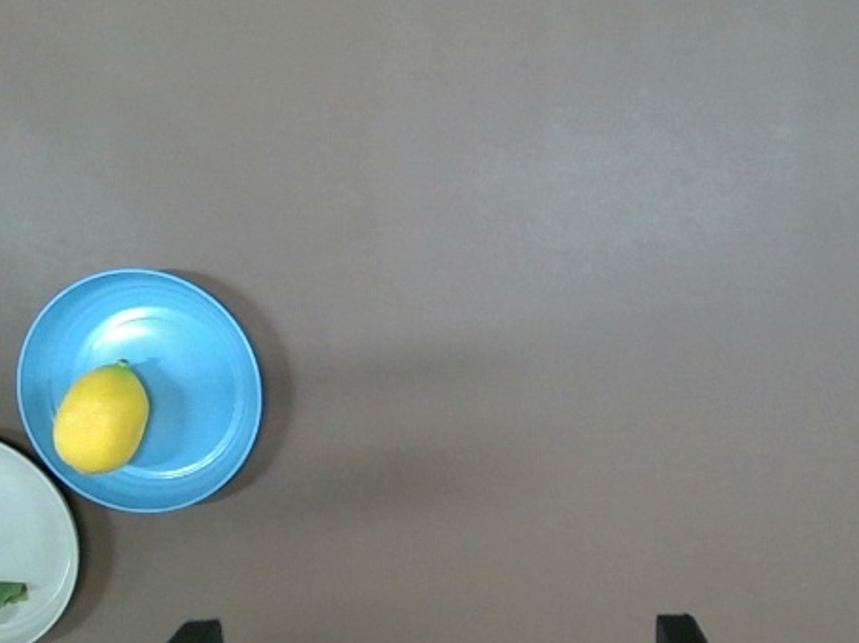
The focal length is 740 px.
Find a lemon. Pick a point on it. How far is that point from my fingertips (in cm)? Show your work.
Where the fingertips would meet: at (442, 626), depth ≈ 16.4 cm
Lemon: at (101, 418), depth ≈ 53.8 cm
Ahead = object depth - fingertip depth = 53.8 - 16.4 = 37.4 cm
Right of the fingertips ≈ -27.8 cm
Down from the fingertips ≈ -1.6 cm
Total distance = √(ahead² + right² + down²) = √(37.4² + (-27.8)² + (-1.6)²) = 46.6 cm
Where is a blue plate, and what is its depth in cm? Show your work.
Pixel: (148, 318)
Edges: (17, 390), (262, 390)
Size in pixels = 262 - 17 = 245 px
True size ≈ 19.7 cm
Depth = focal length · true size / size in pixels = 740 · 19.7 / 245 = 59.5 cm
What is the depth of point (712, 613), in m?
0.62
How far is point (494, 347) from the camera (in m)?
0.59
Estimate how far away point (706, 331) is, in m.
0.59
